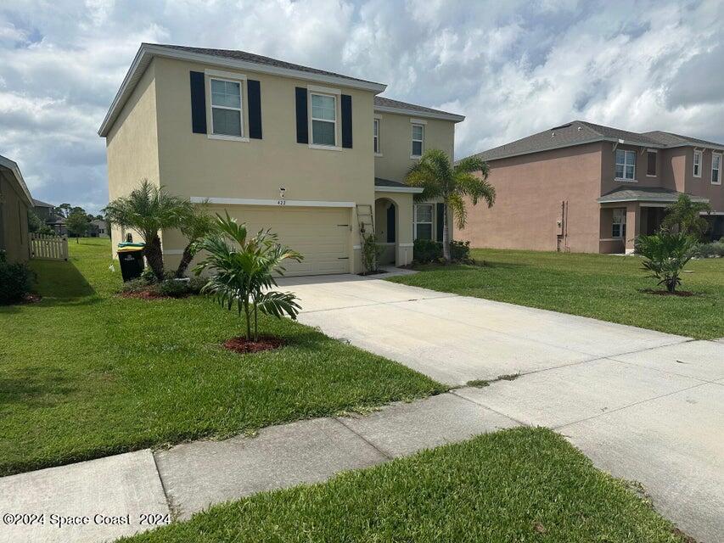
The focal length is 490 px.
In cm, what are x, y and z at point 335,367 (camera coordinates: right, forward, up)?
(-31, 576, -114)

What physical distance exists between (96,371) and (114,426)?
1.79 meters

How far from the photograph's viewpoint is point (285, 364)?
5863 mm

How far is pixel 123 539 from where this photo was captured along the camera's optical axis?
2.73 meters

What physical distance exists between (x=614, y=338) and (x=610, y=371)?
6.50 feet

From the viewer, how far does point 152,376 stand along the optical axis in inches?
211

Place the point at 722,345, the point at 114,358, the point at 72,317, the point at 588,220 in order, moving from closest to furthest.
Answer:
the point at 114,358 < the point at 722,345 < the point at 72,317 < the point at 588,220

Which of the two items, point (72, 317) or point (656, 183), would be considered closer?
point (72, 317)

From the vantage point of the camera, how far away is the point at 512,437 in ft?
13.0

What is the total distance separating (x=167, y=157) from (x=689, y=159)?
3001cm

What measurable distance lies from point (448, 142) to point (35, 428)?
19468 mm

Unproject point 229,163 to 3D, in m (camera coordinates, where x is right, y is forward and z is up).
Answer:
(-3.73, 13.70, 3.05)

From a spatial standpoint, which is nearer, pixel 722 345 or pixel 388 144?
pixel 722 345

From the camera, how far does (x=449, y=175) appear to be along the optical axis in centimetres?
1769

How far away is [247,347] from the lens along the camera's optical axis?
655 centimetres

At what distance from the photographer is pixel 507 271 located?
16391 millimetres

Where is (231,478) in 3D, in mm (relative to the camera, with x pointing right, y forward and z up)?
(-907, 3377, -1435)

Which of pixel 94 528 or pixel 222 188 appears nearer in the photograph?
pixel 94 528

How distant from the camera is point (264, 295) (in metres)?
6.82

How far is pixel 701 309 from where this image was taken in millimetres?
9852

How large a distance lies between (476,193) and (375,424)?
1476cm

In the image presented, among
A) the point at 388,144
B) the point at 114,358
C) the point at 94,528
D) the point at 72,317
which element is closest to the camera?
the point at 94,528

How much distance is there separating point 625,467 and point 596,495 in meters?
0.64
